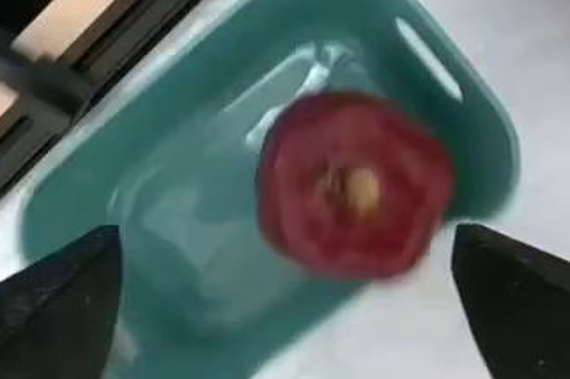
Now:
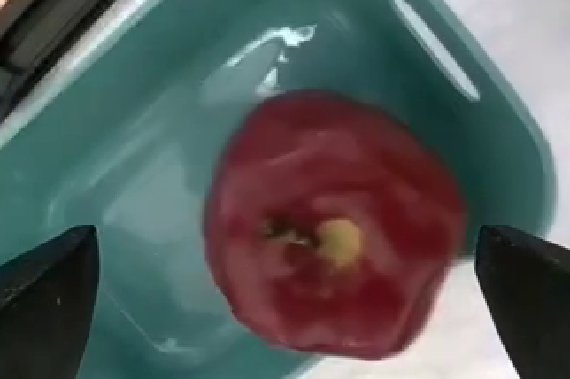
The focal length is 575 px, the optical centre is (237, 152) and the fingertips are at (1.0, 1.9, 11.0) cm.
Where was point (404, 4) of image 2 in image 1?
[406, 27]
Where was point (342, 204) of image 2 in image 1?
[366, 159]
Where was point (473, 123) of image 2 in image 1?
[460, 121]
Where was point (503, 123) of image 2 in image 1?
[482, 117]
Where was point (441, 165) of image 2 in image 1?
[436, 139]
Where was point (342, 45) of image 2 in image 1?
[355, 62]
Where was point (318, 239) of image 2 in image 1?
[348, 187]
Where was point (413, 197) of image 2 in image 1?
[416, 157]
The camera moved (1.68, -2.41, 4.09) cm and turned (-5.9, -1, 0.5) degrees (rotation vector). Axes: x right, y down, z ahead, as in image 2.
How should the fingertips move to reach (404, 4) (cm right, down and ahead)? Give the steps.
In image 1: (406, 27)
Lens distortion: small
Without the rotation = (406, 27) rotated by (5.9, 1, -0.5) degrees = (421, -39)
Parallax in y = -39 - 4 = -43 px
Pixels from centre = -39 - 152 = -191 px
Depth = (focal length × move down - pixels from centre × move ahead) / parallax = (575 × (-2.41) - (-191) × 4.09) / (-43) = (-1385.75 - (-781.19)) / (-43) = -604.56 / (-43) = 14.1 cm
Right of the camera = (x - centre x) × depth / focal length = (404 - 237) × 14.1 / 575 = 4.1 cm
Down from the camera = (y - centre y) × depth / focal length = (4 - 152) × 14.1 / 575 = -3.6 cm
From the fingertips = (right, down, depth) - fingertips = (4.1, -3.6, 14.1) - (1.0, 1.9, 11.0) = (3.1, -5.5, 3.1) cm
If I closed now, would that point be between the fingertips? no
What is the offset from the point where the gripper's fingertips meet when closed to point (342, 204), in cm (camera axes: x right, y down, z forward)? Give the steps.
In image 1: (366, 159)
Lens distortion: small
Without the rotation = (366, 159) rotated by (5.9, 1, -0.5) degrees = (377, 98)
Parallax in y = 98 - 204 = -106 px
Pixels from centre = 98 - 152 = -54 px
Depth = (focal length × move down - pixels from centre × move ahead) / parallax = (575 × (-2.41) - (-54) × 4.09) / (-106) = (-1385.75 - (-220.86)) / (-106) = -1164.89 / (-106) = 11.0 cm
Right of the camera = (x - centre x) × depth / focal length = (342 - 237) × 11.0 / 575 = 2.0 cm
Down from the camera = (y - centre y) × depth / focal length = (204 - 152) × 11.0 / 575 = 1.0 cm
From the fingertips = (right, down, depth) - fingertips = (2.0, 1.0, 11.0) - (1.0, 1.9, 11.0) = (1.0, -0.9, 0.0) cm
If I closed now, would that point be between the fingertips? yes
